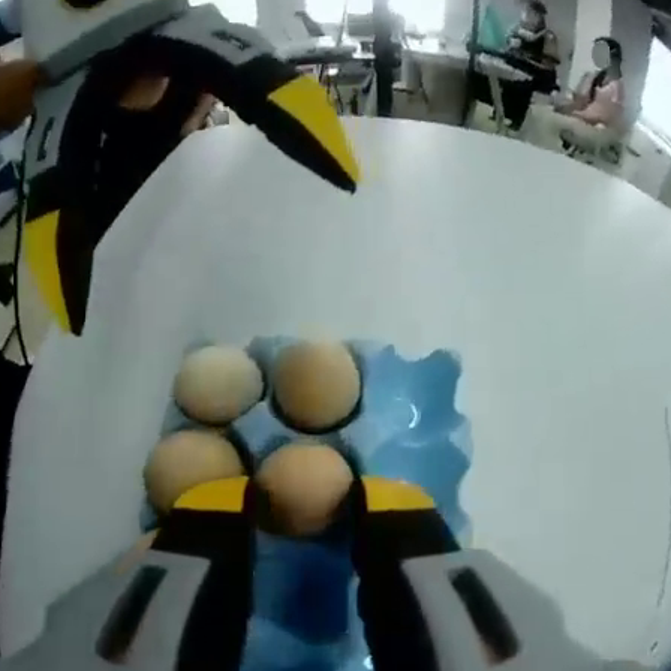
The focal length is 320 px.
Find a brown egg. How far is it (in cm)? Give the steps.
Location: (316, 381)
Opposite edges: (316, 342), (316, 430)
Size in pixels = 430 − 342 = 88 px
Actual size ≈ 3.9 cm
Depth = focal length × actual size / size in pixels = 320 × 3.9 / 88 = 14.2 cm
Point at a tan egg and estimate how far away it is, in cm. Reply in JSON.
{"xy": [219, 382], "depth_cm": 13.8}
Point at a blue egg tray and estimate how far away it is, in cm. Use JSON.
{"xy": [406, 433], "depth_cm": 13.8}
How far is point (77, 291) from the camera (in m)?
0.10
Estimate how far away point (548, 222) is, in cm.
24.4
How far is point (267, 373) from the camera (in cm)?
15.5
